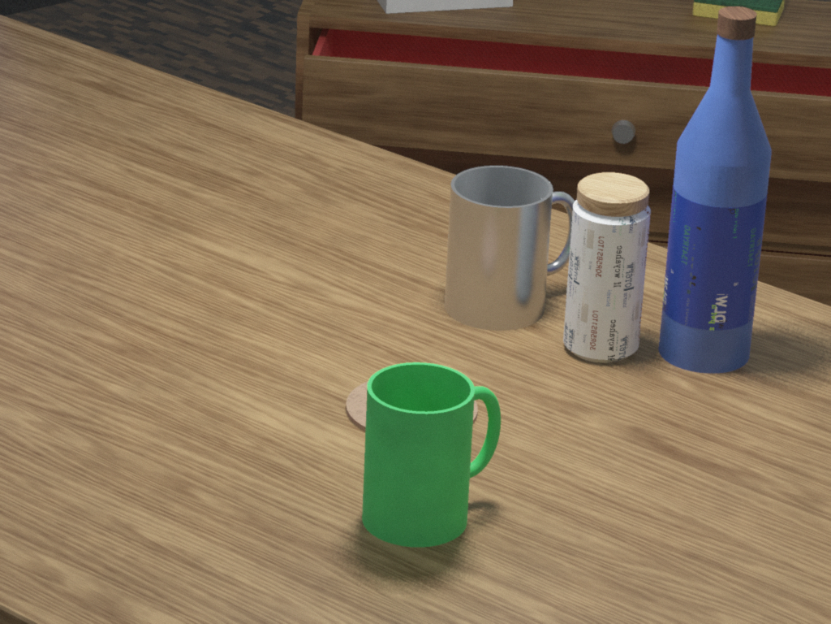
The distance from the mug seen at [422, 452] to the jar seen at [607, 267] is 33 cm.
The distance of the bottle seen at [717, 214] from the point at [716, 269] is about 5 cm.
The jar seen at [607, 267] is at a depth of 227 cm.
The camera sees the bottle seen at [717, 214] at a depth of 224 cm.
